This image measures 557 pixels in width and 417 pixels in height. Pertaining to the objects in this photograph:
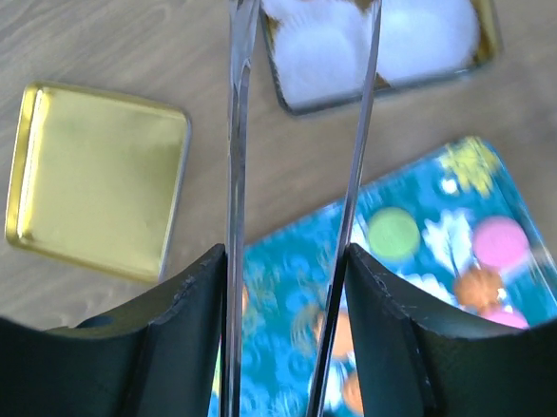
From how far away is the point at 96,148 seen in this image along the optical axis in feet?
1.244

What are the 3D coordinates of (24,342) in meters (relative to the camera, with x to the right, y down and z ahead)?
(-0.028, 0.015, 0.041)

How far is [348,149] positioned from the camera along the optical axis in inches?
13.34

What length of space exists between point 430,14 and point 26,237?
1.483 feet

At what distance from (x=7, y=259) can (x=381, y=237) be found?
0.394 m

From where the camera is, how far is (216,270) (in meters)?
0.125

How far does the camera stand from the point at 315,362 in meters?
0.352

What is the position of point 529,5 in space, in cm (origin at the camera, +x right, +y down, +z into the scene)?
(21.4, -17.3, 30.6)

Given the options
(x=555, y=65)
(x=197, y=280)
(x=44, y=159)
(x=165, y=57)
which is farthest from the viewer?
(x=44, y=159)

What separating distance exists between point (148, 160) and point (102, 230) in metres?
0.089

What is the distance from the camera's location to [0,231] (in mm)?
405

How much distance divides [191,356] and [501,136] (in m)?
0.326

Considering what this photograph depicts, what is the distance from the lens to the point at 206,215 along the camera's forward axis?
36.5cm

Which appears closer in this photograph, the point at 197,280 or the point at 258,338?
the point at 197,280

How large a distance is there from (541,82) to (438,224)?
14.9 centimetres

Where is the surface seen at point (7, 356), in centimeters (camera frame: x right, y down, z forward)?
(-2.9, 1.6, 4.0)

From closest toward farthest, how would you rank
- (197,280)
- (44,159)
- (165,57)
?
(197,280) < (165,57) < (44,159)

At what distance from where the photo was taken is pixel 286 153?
1.144 feet

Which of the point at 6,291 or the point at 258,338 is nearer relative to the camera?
the point at 258,338

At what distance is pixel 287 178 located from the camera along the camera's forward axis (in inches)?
13.78

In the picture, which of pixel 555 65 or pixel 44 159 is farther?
pixel 44 159

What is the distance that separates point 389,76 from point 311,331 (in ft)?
0.794

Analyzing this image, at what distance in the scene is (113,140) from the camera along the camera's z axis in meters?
0.375
